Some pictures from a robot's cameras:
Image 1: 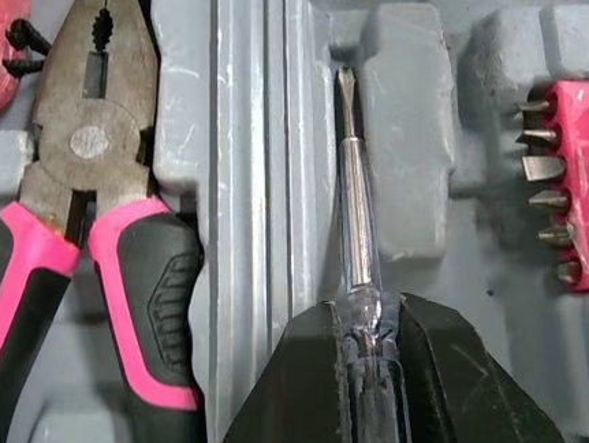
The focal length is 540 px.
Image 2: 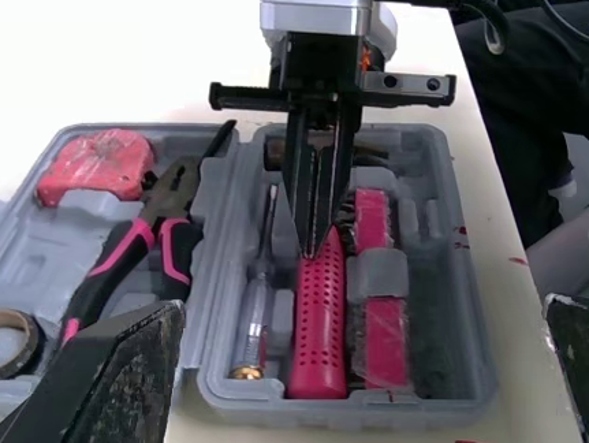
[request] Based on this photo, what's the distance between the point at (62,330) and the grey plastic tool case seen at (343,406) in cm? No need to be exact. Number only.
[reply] 13
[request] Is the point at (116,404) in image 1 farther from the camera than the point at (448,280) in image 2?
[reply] Nope.
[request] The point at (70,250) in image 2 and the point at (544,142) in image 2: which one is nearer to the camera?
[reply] point at (70,250) in image 2
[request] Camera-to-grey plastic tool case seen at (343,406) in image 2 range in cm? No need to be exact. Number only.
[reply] 20
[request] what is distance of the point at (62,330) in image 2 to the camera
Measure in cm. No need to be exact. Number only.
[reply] 23
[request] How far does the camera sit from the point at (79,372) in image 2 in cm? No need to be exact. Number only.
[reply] 7
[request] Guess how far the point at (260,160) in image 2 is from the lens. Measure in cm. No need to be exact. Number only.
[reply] 32
